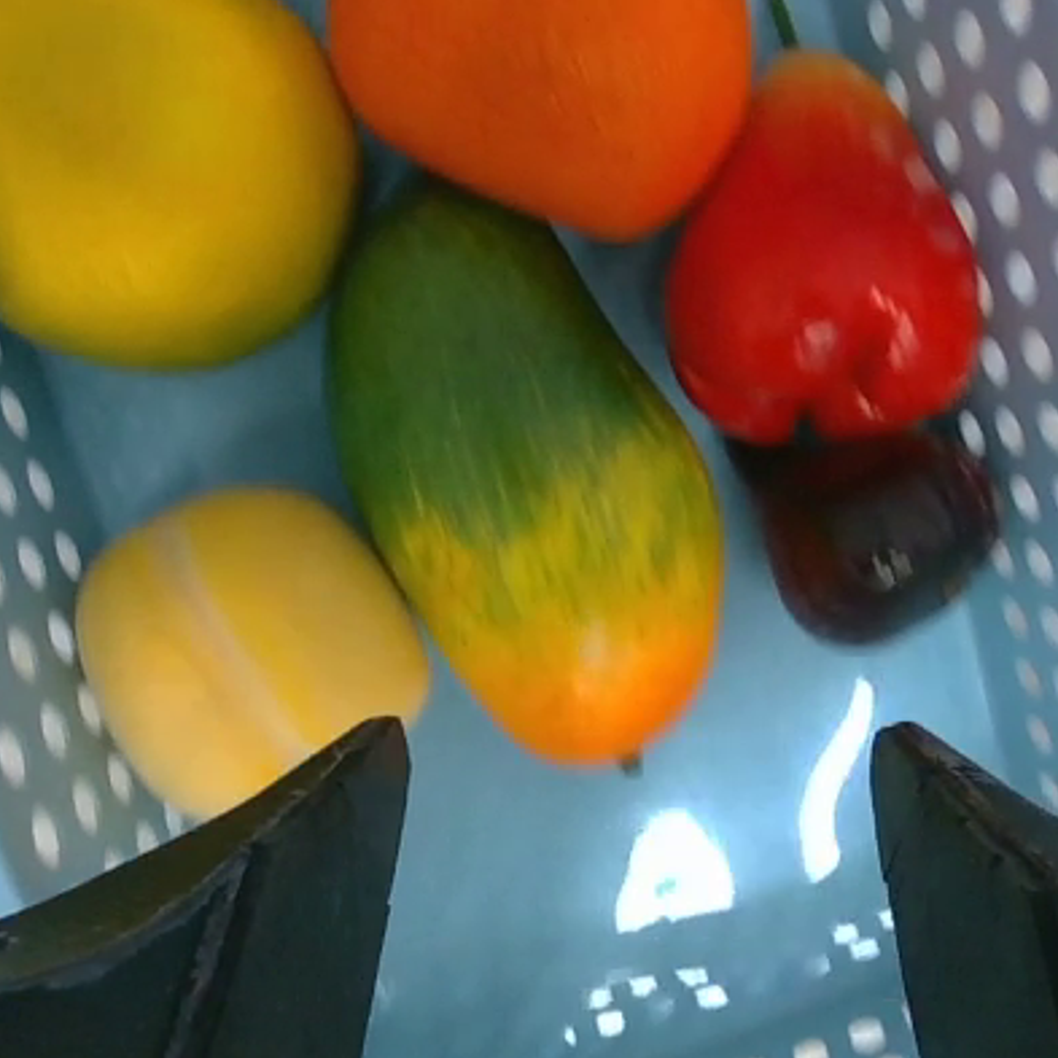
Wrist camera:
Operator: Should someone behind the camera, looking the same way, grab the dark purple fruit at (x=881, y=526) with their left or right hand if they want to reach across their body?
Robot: Left.
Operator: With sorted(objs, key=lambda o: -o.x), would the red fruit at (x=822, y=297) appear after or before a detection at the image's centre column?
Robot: Before.
